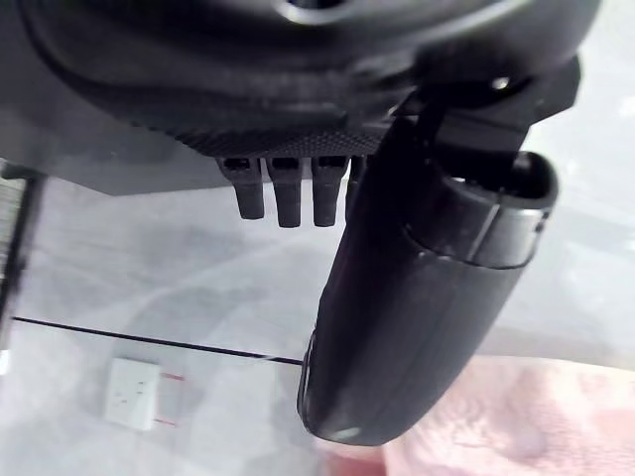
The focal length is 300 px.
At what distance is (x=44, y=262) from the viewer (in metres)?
0.581

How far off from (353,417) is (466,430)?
7.23 inches

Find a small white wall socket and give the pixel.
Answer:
[134,394]

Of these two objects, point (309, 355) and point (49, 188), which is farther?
point (49, 188)

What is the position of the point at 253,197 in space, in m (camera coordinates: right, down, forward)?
(-0.042, -0.027, 0.159)

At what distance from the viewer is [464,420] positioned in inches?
8.13

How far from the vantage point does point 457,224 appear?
4.5 cm

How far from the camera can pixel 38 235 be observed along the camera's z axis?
60.6cm

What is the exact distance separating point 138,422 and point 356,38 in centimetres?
55.5

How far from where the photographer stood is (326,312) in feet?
0.218

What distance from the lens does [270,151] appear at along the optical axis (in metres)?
0.081

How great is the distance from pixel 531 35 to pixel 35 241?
0.845 metres

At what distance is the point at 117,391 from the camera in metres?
0.458

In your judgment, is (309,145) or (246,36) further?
(309,145)

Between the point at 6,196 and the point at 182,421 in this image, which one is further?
the point at 6,196

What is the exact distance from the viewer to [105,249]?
0.522 meters

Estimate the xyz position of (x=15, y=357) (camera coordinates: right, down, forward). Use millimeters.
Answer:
(-603, 205, 563)

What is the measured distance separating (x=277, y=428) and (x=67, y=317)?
44.5 centimetres
